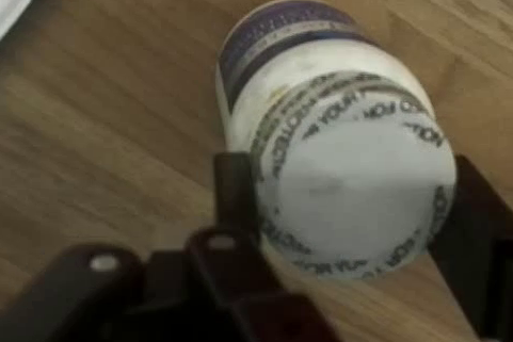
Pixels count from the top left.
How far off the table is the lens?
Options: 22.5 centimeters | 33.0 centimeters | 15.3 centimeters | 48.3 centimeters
22.5 centimeters
